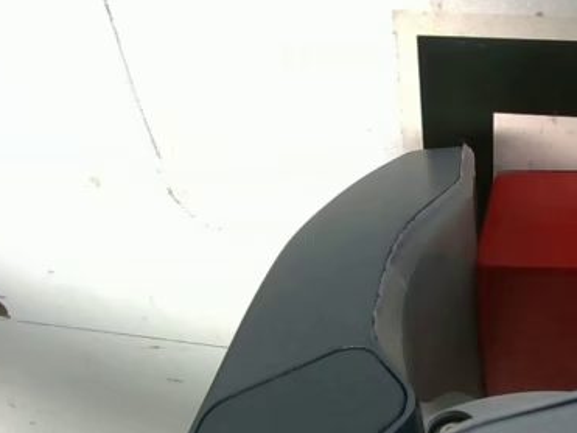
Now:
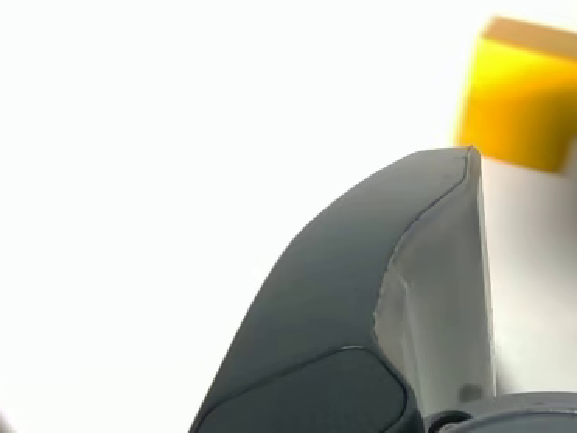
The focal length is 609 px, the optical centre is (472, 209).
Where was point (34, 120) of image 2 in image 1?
out of view
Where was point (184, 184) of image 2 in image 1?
out of view
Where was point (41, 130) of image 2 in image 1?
out of view
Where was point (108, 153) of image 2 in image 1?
out of view
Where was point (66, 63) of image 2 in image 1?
out of view
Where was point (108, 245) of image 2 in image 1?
out of view
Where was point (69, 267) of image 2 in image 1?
out of view
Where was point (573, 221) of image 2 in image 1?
out of view
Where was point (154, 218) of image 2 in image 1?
out of view
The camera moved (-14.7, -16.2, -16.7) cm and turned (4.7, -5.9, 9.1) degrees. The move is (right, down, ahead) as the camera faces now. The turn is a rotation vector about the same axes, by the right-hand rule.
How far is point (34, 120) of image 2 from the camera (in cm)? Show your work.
Same point in image 1: out of view, so can't triangulate
Estimated depth: about 28.3 cm
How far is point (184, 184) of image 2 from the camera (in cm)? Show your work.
Same point in image 1: out of view, so can't triangulate
Estimated depth: about 28.6 cm
